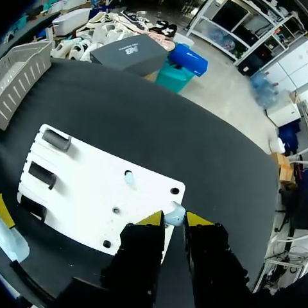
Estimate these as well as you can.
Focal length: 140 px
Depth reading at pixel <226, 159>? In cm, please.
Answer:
~27.8 cm.
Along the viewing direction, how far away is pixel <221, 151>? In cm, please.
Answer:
~27.8 cm.
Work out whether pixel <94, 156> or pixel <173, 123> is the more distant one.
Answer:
Pixel <173, 123>.
